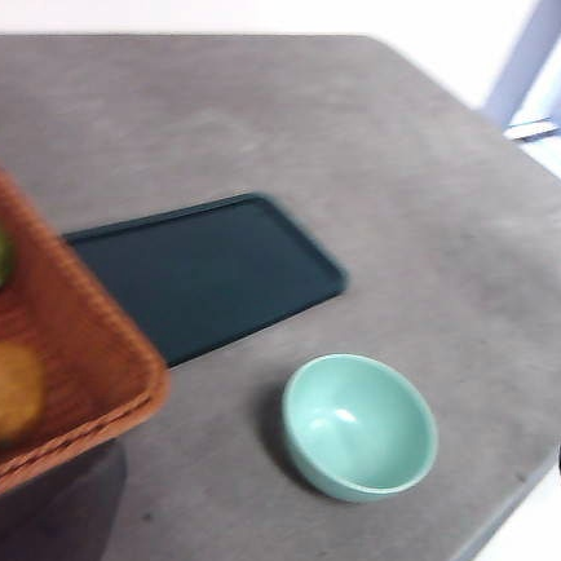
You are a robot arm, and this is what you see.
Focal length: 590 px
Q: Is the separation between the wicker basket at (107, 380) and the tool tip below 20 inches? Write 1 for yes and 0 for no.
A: 1
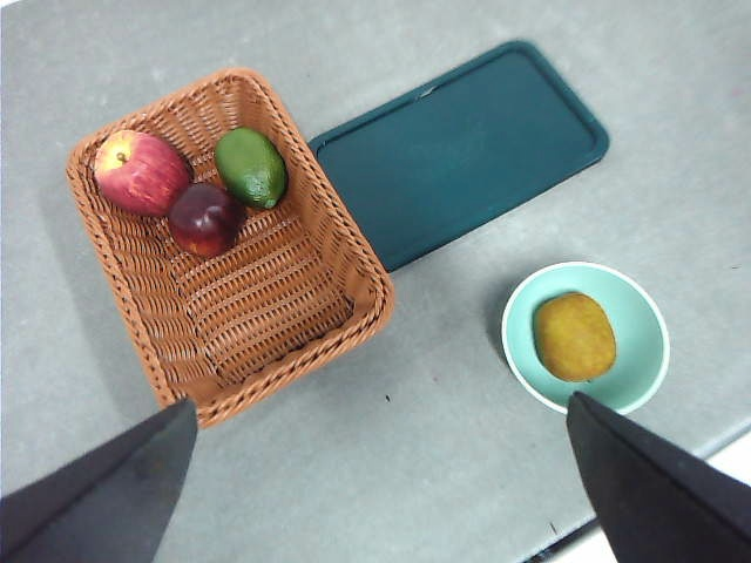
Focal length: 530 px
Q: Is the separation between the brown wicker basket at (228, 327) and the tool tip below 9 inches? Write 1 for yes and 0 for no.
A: 0
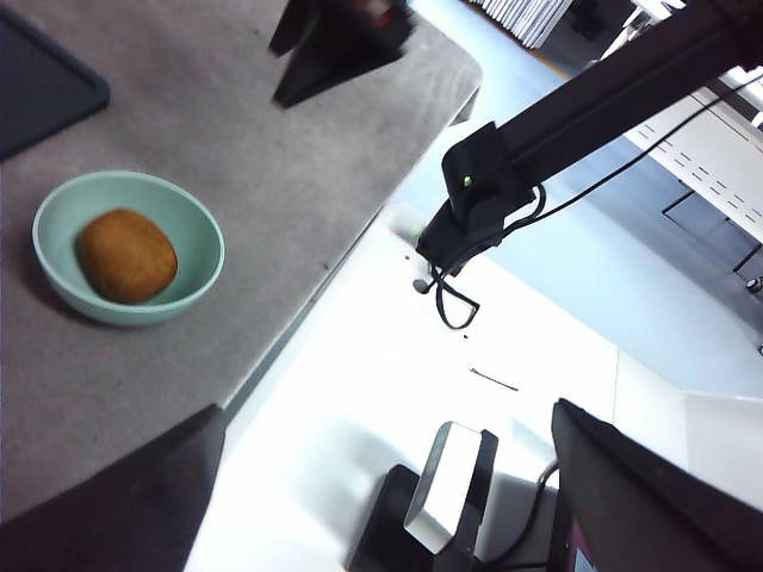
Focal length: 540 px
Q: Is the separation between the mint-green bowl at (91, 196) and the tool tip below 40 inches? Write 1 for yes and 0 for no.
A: 1
